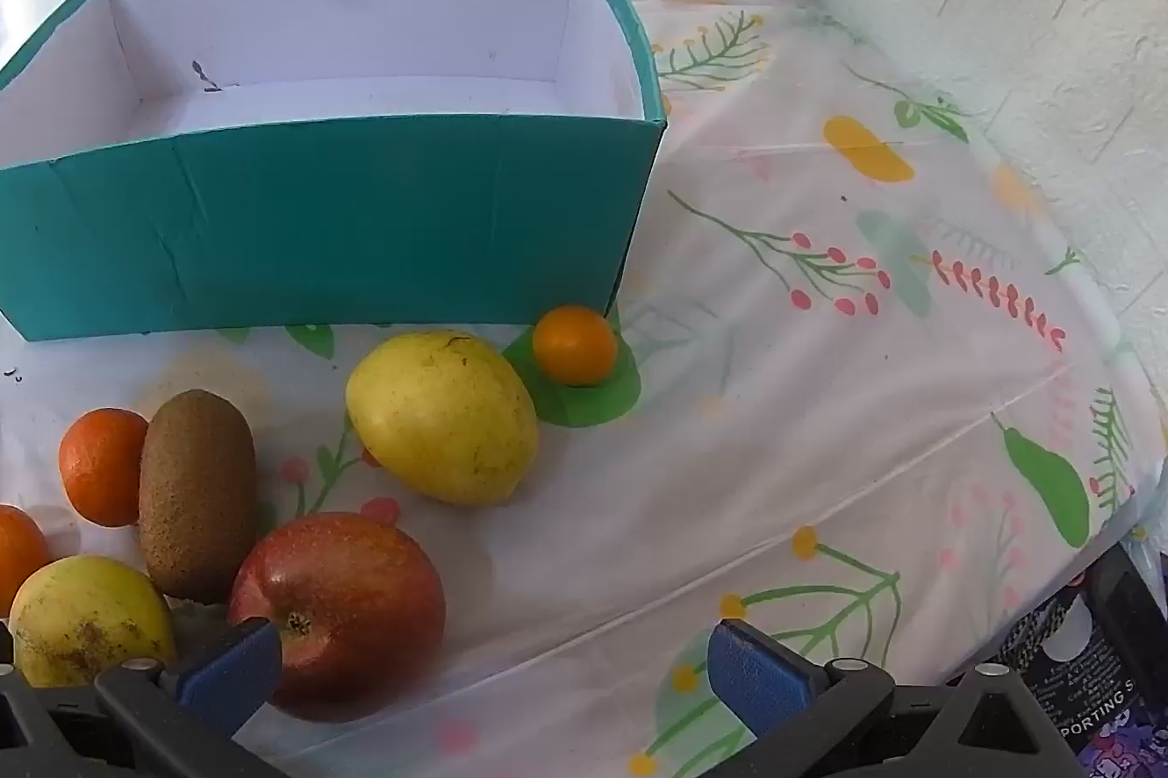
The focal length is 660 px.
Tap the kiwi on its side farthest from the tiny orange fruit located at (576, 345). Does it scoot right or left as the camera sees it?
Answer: Right
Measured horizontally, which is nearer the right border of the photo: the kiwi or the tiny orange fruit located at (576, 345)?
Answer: The tiny orange fruit
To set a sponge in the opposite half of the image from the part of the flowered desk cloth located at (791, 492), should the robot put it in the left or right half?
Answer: Left
